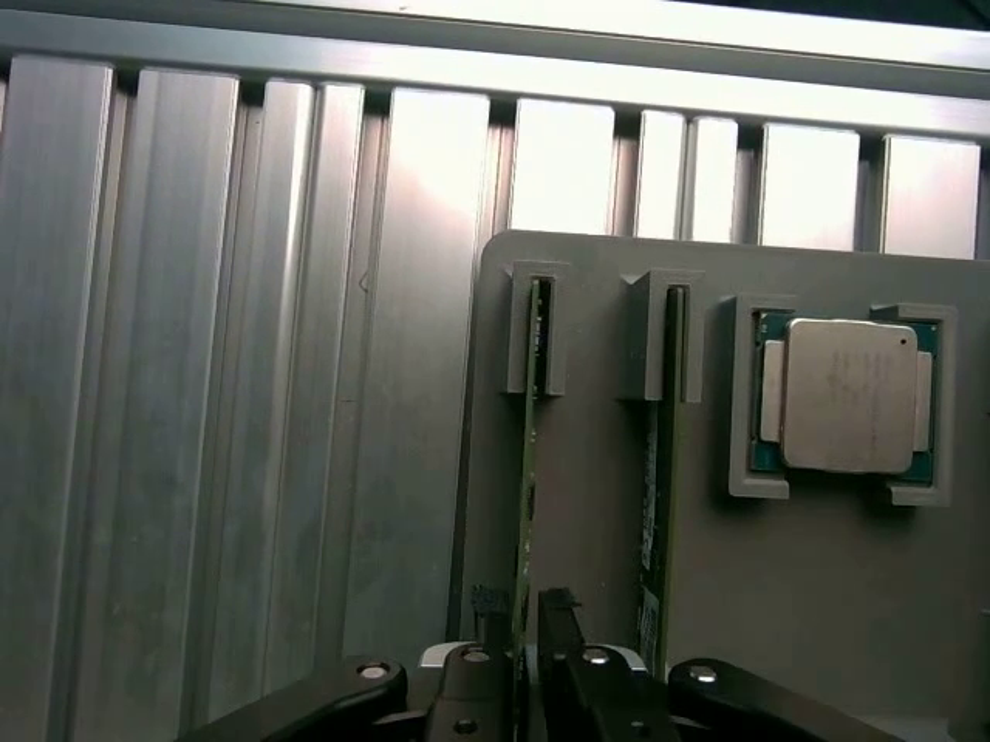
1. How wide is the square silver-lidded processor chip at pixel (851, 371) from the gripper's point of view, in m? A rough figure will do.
0.04
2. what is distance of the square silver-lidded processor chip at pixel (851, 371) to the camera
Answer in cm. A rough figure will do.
17
